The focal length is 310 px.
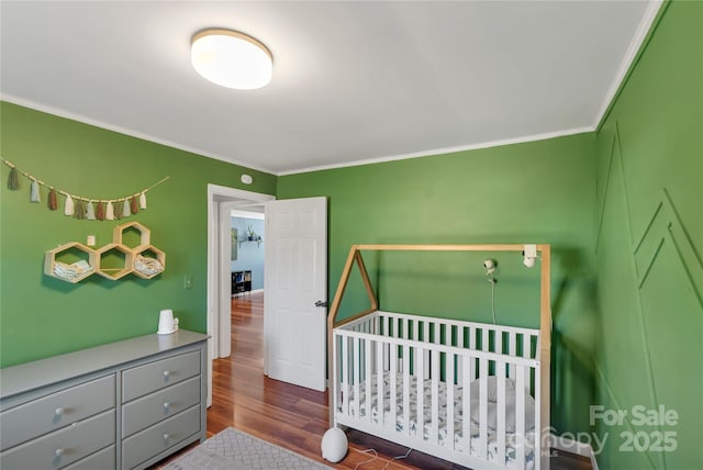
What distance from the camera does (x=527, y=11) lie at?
1098mm

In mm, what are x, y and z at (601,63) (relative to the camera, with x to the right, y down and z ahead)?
(1137, -782, 1401)

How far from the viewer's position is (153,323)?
245 centimetres

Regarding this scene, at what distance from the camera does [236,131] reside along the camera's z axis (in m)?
2.32

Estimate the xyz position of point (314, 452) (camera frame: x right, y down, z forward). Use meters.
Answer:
(-0.26, 1.56, 2.20)

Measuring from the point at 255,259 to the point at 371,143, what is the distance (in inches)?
288

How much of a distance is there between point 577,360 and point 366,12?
2588 mm

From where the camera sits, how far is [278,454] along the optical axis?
215 cm

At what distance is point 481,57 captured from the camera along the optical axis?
1372 mm

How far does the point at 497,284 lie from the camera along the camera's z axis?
2.50 meters

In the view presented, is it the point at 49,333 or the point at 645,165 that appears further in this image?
the point at 49,333

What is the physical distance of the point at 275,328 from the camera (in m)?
3.45

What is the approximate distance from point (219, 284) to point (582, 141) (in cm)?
408

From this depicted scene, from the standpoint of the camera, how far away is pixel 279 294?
135 inches

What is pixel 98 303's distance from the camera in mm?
2143

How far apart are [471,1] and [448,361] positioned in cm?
180

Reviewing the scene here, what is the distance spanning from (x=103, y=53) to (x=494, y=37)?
167cm

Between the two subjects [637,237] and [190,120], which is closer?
[637,237]

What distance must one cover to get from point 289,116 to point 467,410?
214cm

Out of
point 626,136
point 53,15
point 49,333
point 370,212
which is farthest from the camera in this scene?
point 370,212

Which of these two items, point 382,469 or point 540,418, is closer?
point 540,418

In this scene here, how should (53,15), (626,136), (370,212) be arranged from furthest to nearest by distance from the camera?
(370,212) > (626,136) > (53,15)

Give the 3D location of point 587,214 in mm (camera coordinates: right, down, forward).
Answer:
(1700, -147, 2223)
